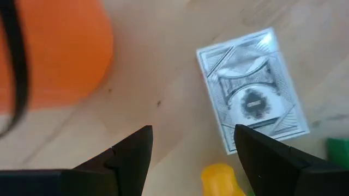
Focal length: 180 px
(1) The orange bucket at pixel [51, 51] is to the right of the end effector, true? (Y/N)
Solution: N
